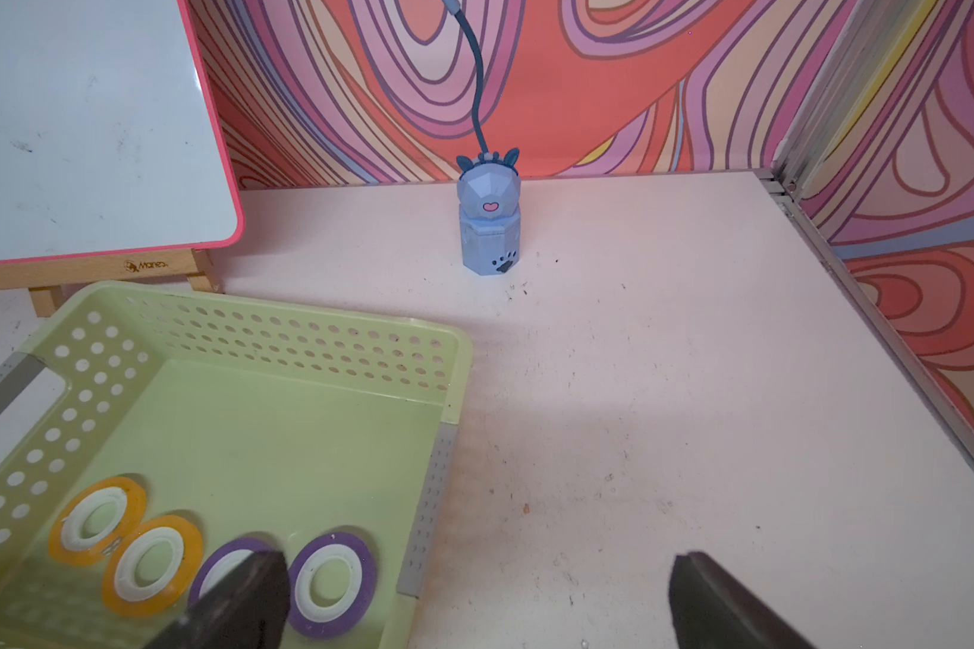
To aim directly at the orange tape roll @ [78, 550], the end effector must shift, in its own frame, down.
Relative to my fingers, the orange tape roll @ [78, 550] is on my left.
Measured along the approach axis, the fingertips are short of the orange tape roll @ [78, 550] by 114 mm.
